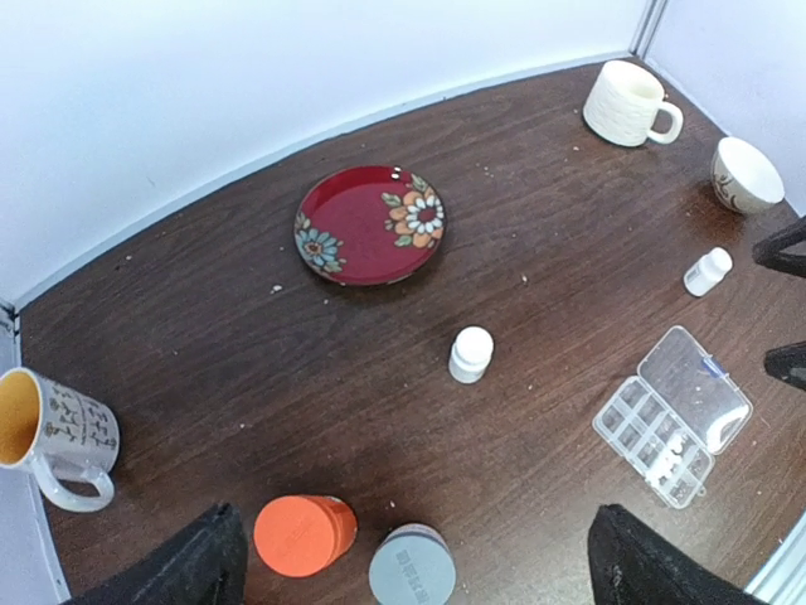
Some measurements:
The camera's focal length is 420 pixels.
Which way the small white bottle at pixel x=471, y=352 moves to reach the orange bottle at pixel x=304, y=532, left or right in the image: left.
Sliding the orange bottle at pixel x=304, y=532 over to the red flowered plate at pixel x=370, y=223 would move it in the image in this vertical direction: up.
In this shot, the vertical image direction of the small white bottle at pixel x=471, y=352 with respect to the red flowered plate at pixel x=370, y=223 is down.
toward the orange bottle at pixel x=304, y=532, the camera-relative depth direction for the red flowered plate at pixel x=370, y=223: closer
